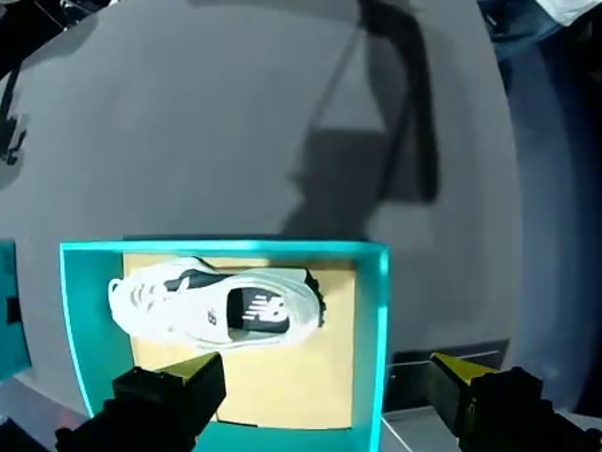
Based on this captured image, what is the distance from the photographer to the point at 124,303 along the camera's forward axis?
31.1 cm

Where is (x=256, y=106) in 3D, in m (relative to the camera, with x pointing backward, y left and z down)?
(-0.396, 0.070, -0.178)

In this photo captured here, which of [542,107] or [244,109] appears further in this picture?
[542,107]

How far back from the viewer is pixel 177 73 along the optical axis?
40.9 centimetres

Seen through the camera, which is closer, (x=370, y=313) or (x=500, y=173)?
(x=370, y=313)

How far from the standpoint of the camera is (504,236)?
0.367 metres

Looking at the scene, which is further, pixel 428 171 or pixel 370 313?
pixel 428 171

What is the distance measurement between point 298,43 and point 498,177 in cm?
39.3

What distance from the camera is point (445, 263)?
14.49 inches

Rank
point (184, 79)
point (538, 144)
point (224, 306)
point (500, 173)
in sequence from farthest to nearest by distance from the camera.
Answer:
1. point (538, 144)
2. point (184, 79)
3. point (500, 173)
4. point (224, 306)

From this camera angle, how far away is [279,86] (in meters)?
0.397

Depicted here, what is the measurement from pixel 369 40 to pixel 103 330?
608 mm

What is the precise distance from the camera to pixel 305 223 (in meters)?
0.381

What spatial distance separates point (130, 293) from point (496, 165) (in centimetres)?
57.1

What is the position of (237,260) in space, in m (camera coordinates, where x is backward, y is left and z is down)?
(-0.377, 0.086, 0.046)

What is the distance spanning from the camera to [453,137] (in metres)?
0.381

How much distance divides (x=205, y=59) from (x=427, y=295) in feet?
1.705

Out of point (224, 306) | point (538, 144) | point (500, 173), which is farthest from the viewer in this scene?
point (538, 144)

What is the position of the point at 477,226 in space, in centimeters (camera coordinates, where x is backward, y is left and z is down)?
(-37.0, -26.5, -0.6)

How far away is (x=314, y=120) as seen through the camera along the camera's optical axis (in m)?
0.391

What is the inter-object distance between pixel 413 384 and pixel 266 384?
22.2 cm

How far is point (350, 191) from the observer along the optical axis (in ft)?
1.251

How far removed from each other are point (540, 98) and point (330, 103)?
30.16 inches
